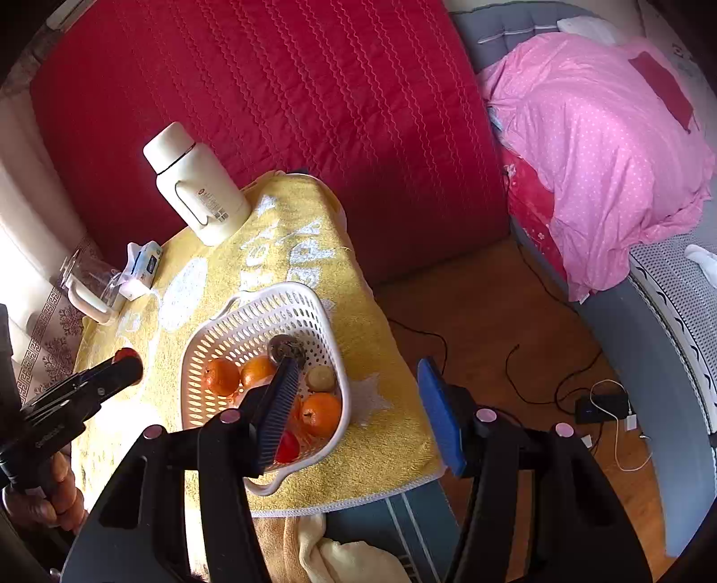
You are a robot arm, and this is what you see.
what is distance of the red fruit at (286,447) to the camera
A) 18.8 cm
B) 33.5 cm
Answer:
A)
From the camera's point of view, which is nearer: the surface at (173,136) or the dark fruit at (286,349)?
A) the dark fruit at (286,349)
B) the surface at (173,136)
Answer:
A)
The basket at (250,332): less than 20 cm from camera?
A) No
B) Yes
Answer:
A)
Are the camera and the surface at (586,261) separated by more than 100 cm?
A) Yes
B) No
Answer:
B)
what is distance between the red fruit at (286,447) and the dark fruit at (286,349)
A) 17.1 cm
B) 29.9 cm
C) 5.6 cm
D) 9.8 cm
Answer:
D)
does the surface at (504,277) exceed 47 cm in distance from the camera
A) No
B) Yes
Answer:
B)
